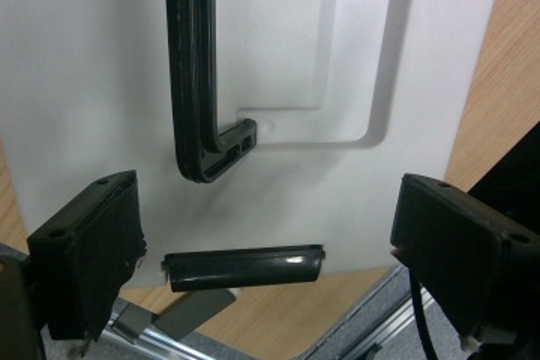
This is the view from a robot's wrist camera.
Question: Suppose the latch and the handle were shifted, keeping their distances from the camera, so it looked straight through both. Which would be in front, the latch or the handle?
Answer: the handle

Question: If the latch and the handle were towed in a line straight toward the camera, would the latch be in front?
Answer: no

